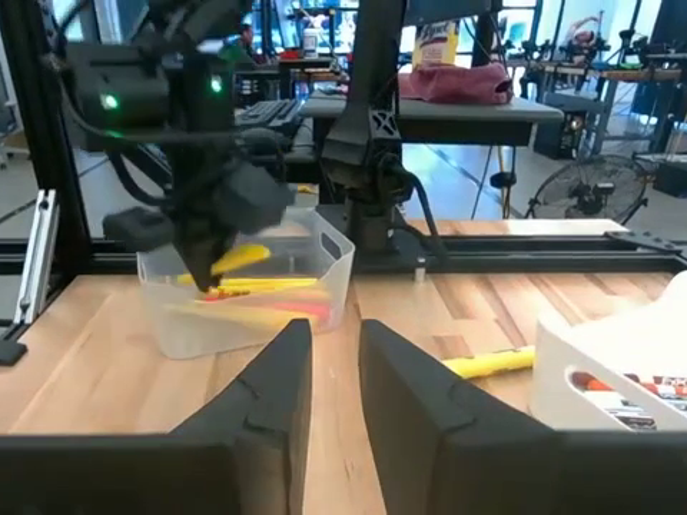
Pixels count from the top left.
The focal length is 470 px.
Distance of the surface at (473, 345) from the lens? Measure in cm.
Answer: About 44.3 cm.
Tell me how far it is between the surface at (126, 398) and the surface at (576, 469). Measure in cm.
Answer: About 37.6 cm.
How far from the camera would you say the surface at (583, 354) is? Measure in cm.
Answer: About 30.6 cm.
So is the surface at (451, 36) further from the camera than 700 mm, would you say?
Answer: Yes.
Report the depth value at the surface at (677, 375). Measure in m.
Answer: About 0.396 m.
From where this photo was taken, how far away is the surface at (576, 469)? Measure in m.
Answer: About 0.039 m.
